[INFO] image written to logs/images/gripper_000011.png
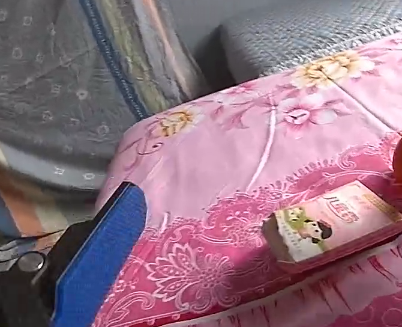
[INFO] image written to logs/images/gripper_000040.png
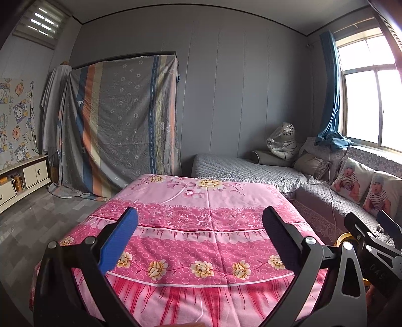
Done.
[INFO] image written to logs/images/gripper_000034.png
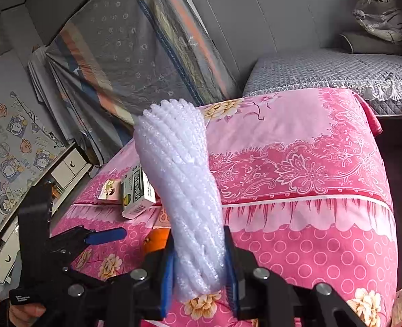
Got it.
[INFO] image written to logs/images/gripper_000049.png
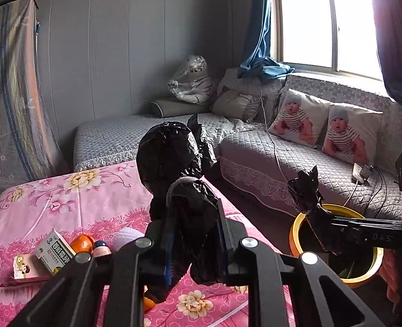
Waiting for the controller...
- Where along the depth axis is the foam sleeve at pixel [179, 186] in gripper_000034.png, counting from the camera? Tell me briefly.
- It's roughly 0.11 m from the lens.
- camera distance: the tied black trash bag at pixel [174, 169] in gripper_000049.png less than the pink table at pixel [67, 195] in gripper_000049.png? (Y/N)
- Y
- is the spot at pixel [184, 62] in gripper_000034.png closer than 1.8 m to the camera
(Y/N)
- Y
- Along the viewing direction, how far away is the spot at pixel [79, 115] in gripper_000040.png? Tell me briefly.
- About 1.35 m from the camera.
